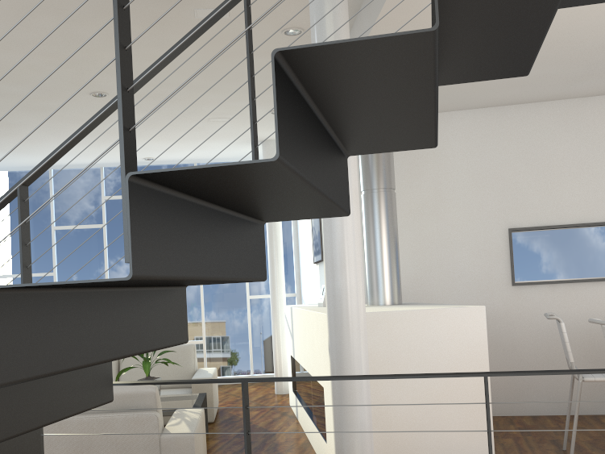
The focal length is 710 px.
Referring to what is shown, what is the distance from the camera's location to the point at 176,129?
6168 millimetres

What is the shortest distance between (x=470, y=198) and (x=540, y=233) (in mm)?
550

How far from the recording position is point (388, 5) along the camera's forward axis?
10.6 ft

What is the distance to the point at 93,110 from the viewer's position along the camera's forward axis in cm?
538

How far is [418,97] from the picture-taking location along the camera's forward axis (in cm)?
142

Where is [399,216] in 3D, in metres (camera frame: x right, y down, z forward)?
(0.71, -0.07, 5.30)

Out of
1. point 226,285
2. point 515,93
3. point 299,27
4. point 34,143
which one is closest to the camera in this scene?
point 299,27

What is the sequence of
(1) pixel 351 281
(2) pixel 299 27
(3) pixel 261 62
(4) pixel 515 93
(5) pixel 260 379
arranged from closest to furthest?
(5) pixel 260 379
(1) pixel 351 281
(2) pixel 299 27
(3) pixel 261 62
(4) pixel 515 93

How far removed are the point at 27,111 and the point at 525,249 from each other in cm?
379

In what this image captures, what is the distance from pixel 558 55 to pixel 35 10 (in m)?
2.81

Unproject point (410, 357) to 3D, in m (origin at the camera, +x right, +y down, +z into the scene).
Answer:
(0.51, 0.62, 3.36)

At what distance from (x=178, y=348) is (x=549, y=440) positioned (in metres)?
3.01

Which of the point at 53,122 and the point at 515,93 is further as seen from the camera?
the point at 53,122

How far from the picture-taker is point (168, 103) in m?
5.34

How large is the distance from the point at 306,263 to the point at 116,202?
2238mm

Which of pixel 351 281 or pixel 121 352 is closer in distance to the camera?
pixel 121 352

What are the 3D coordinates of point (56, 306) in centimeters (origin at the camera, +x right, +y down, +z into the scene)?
(-47, 15, 134)

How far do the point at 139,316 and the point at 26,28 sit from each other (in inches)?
102

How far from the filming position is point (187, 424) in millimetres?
3374

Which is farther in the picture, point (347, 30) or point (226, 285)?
point (226, 285)

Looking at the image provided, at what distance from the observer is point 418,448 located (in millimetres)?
3322

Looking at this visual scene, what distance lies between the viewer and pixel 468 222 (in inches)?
205

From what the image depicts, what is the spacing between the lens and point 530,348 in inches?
199
